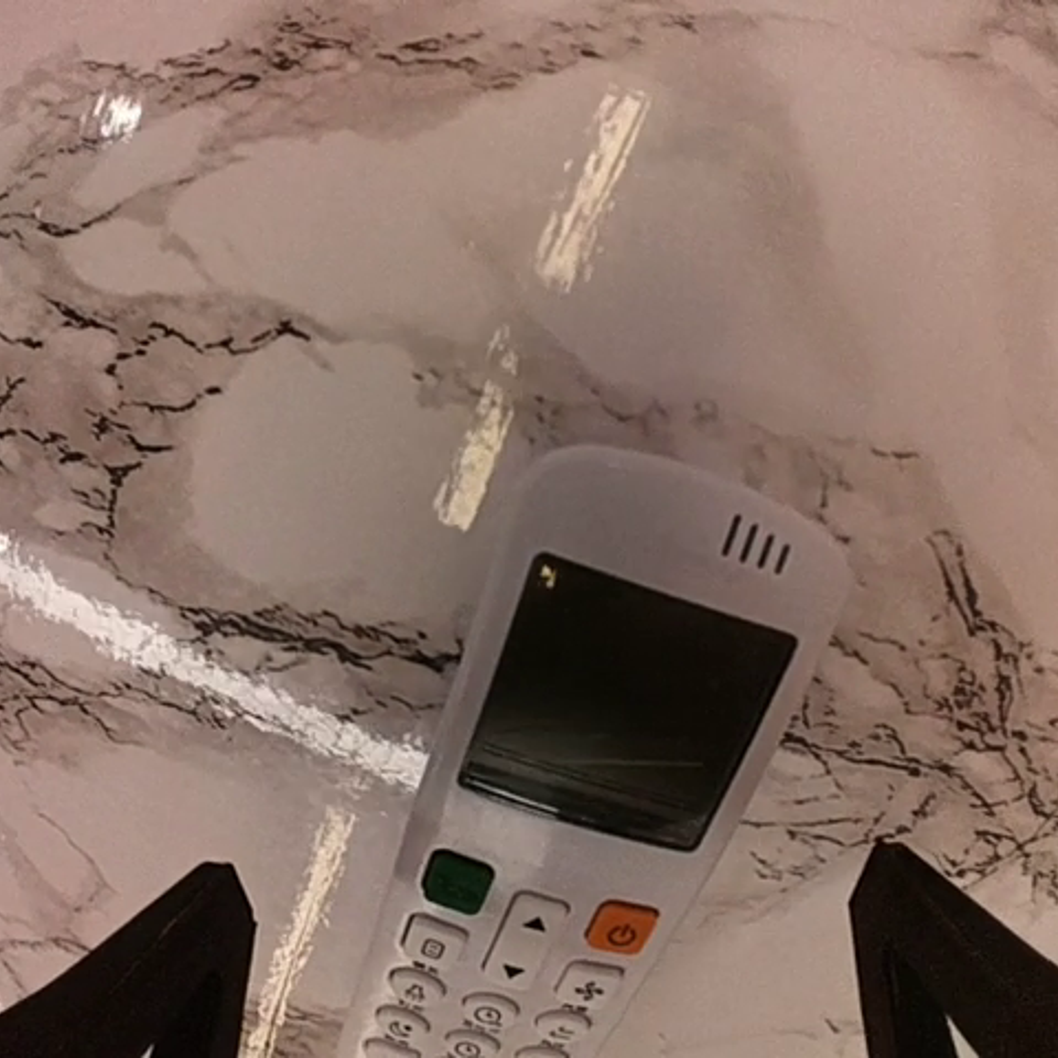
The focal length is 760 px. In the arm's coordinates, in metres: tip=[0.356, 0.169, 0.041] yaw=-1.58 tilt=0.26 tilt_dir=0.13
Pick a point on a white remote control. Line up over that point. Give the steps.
White remote control: at (660, 607)
Where the gripper would land: (556, 861)
Error right in the image ≈ 0.013 m
Error up in the image ≈ 0.039 m
Image right, in the arm's axes = (cos(yaw), sin(yaw)) = (cos(-1.58), sin(-1.58)) = (-0.009, -1.000)
Image up, in the arm's axes = (-sin(yaw), cos(yaw)) = (1.000, -0.009)
Move = error right · image right + error up · image up = 0.013 · (-0.009, -1.000) + 0.039 · (1.000, -0.009) = (0.039, -0.013) m
New position = tip + move = (0.356, 0.169) + (0.039, -0.013) = (0.395, 0.156) m
Length of the move = √(0.039² + (-0.013)²) = 0.041 m
Lined up before moving (within 0.02 m)? 0.041 ≥ 0.02, so no
